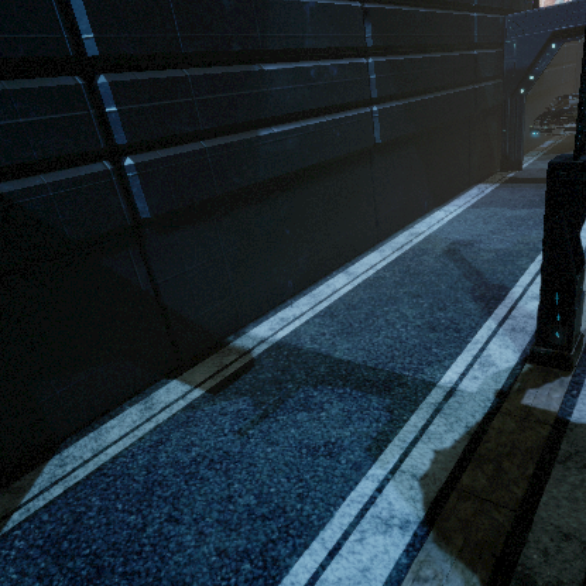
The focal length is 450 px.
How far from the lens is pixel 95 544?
4302mm

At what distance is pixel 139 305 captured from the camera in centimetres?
647

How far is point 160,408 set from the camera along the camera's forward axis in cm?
621

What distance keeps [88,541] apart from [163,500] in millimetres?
723

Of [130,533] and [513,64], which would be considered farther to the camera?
[513,64]

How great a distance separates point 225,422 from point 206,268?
2612mm

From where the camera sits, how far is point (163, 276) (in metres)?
6.70

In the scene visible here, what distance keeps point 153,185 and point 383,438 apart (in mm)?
4325

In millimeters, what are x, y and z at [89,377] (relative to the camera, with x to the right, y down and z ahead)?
(-2617, 1123, 6062)

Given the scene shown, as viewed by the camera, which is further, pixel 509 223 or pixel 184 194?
pixel 509 223

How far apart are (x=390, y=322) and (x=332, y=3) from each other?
585 centimetres

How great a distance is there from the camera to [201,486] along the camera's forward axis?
186 inches

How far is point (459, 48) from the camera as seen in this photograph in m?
13.1

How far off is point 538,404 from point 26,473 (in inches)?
236

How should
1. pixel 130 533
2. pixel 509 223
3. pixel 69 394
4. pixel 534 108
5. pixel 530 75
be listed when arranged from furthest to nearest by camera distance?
pixel 534 108 > pixel 530 75 > pixel 509 223 > pixel 69 394 > pixel 130 533

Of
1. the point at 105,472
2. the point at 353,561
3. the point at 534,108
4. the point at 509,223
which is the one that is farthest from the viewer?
the point at 534,108

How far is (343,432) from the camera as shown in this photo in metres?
5.06

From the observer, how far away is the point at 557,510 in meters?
3.63

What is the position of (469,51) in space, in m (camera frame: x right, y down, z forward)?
(5.20, -7.02, 13.24)

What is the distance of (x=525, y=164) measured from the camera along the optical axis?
17100mm

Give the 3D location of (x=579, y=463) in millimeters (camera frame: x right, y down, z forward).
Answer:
(2735, 1634, 4007)

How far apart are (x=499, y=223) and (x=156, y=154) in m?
8.44

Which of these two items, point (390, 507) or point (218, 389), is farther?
point (218, 389)
